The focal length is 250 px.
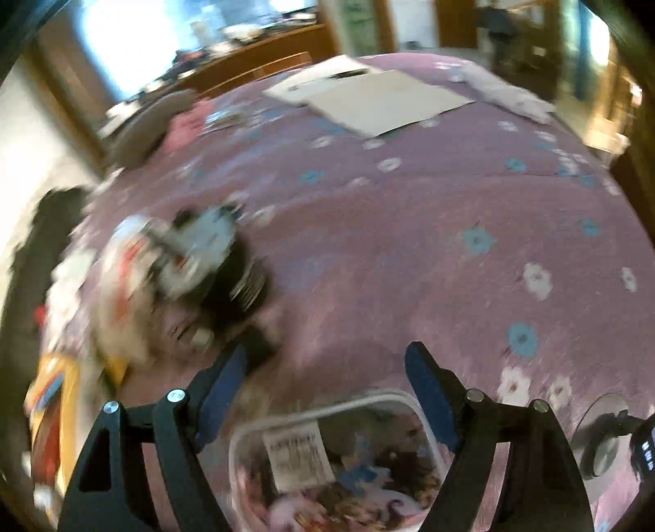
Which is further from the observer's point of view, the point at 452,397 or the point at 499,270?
the point at 499,270

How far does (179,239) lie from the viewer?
13.7 cm

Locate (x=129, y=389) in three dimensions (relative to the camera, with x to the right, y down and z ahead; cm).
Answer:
(-17.8, 10.3, 16.2)

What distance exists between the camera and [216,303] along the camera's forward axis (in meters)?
0.141

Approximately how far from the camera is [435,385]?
0.257ft

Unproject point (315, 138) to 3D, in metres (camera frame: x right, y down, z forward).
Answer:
(-0.011, -0.161, 0.263)

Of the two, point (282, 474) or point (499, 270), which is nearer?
point (282, 474)

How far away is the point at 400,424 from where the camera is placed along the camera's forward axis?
0.382 ft

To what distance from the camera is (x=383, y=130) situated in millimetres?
244

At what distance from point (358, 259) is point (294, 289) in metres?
0.048

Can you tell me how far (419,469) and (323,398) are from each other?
7.1cm

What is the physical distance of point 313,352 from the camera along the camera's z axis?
149 millimetres

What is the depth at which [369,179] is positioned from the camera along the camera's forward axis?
20.9 centimetres

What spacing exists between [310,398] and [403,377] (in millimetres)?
55

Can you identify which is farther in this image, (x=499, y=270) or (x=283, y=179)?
(x=283, y=179)

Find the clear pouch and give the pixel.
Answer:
(340, 463)

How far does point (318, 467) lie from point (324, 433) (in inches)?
0.86

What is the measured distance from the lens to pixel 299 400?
0.136 meters
